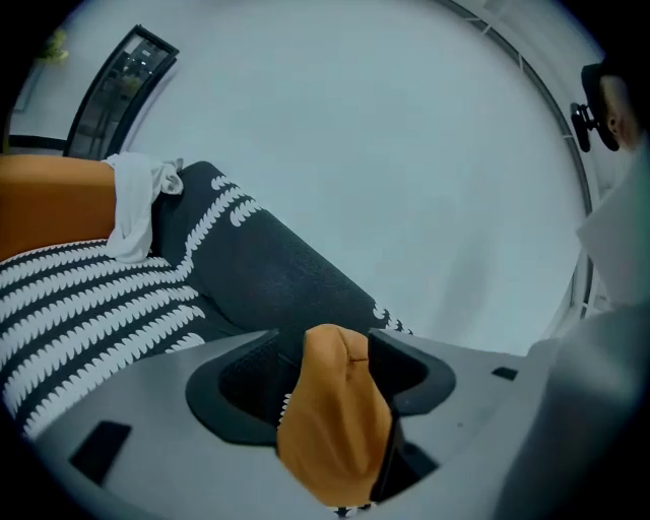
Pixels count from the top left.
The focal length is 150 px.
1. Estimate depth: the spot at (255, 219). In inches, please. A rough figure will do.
15 in.
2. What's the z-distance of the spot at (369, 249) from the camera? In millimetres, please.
449 mm.
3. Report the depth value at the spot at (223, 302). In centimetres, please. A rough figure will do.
35 cm.
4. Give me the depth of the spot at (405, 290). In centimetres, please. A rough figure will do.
47 cm.
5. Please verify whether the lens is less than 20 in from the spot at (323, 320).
Yes.
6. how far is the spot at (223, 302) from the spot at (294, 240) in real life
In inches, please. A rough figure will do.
10 in.
